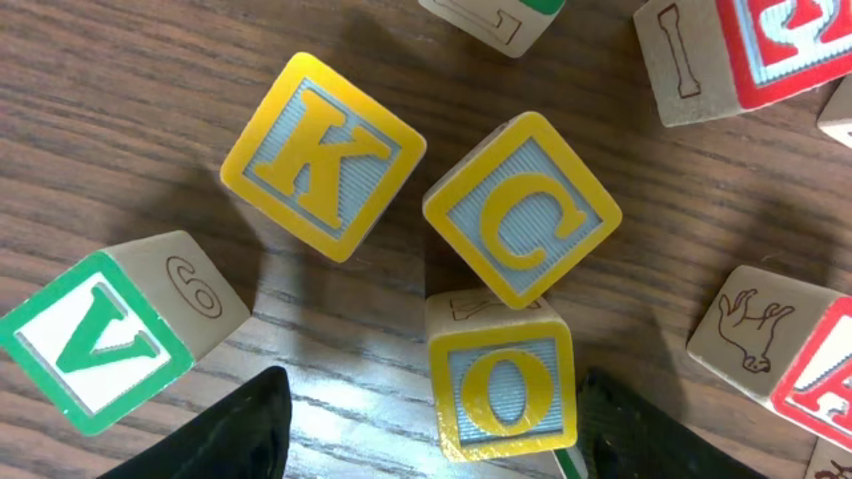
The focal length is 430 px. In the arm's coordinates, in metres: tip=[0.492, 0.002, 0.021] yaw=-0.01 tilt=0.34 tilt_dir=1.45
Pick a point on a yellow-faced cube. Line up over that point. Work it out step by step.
Yellow-faced cube: pixel (324, 157)
Spot straight below the gripper: (425, 392)
Gap right in the picture ≈ -0.020 m
Gap up in the picture ≈ 0.051 m
Picture right, in the arm's axes = (cos(yaw), sin(yaw)) = (cos(-0.01), sin(-0.01)) = (1.000, -0.010)
Picture up, in the arm's axes = (-sin(yaw), cos(yaw)) = (0.010, 1.000)
Move = gap right × picture right + gap up × picture up = -0.020 × (1.000, -0.010) + 0.051 × (0.010, 1.000) = (-0.019, 0.051) m
Goal = tip + move = (0.492, 0.002) + (-0.019, 0.051) = (0.473, 0.053) m
Length of the move = √((-0.019)² + 0.051²) = 0.054 m
Lined up before moving (within 0.02 m)? 0.054 ≥ 0.02, so no
